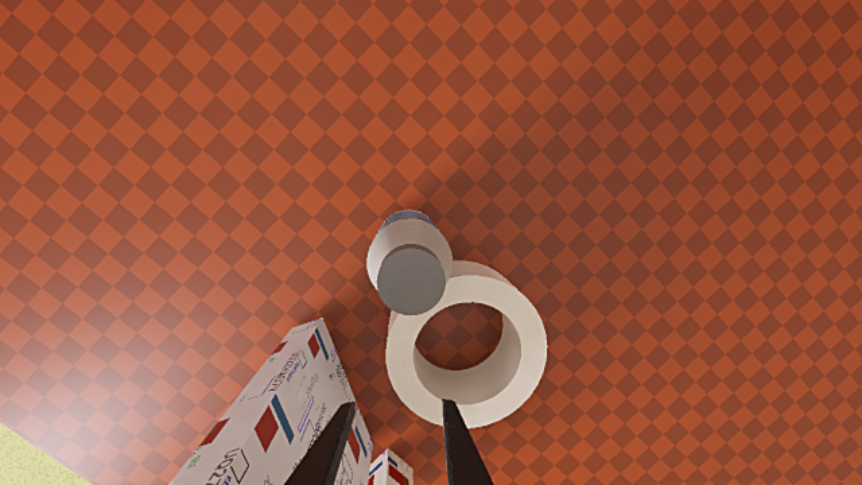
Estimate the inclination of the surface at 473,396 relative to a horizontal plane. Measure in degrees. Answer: 89
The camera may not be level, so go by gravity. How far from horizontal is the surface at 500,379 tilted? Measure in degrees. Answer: 90
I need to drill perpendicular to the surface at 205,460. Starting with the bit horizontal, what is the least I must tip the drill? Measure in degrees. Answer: 0
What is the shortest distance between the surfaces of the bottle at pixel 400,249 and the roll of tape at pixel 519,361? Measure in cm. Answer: 0.5
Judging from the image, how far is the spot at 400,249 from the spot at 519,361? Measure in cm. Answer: 14.9
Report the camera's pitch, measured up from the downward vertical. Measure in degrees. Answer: 10
